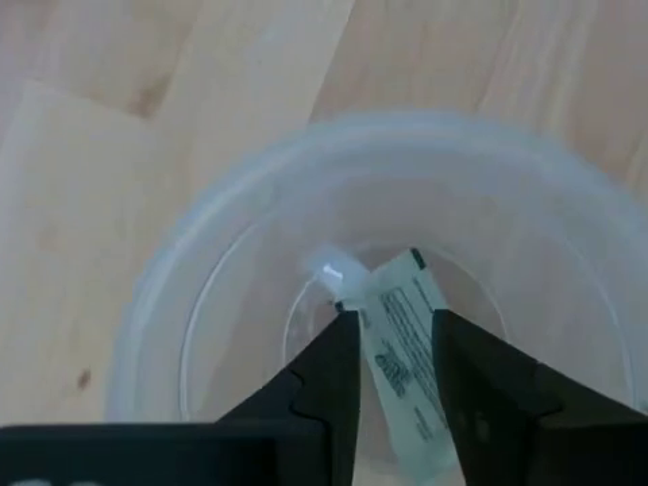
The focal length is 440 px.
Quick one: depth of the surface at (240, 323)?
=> 0.125 m
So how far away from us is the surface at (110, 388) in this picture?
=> 0.129 m
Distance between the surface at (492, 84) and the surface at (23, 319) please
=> 0.153 m
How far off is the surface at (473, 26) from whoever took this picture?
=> 0.124 m
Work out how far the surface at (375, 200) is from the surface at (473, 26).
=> 0.058 m
